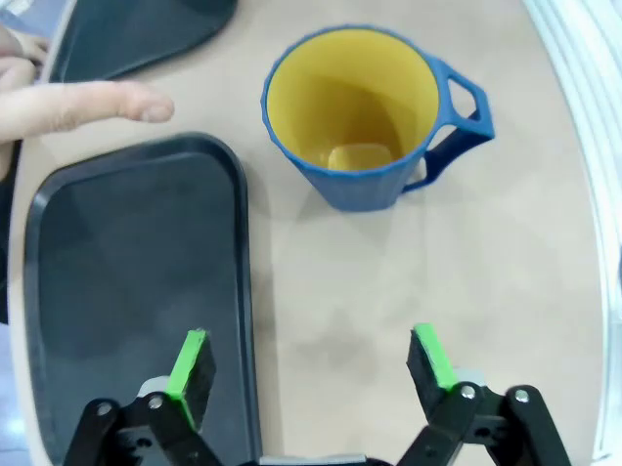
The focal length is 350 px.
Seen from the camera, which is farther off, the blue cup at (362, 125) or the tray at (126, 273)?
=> the tray
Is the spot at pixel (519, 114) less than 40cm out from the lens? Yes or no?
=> yes
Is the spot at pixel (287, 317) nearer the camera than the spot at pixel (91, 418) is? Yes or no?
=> no
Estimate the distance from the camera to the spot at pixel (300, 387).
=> 23.6cm
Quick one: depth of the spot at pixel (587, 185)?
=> 21.9cm
